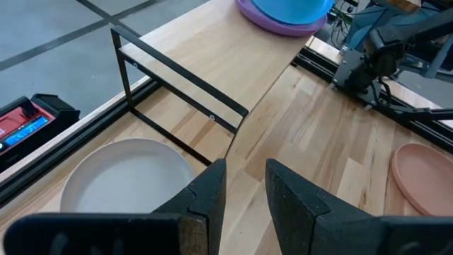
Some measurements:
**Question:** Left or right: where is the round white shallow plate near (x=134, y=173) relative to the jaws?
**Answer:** left

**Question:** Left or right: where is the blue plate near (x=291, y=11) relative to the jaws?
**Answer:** right

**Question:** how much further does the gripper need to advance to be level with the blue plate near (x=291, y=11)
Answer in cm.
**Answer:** 36.7

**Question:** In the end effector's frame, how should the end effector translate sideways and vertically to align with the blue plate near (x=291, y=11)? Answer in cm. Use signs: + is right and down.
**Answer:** 10.5, -11.5

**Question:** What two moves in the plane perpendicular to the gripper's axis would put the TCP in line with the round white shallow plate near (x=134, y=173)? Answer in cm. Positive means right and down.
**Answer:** -16.1, 13.6

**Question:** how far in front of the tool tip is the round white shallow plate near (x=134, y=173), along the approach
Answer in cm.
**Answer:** 22.4

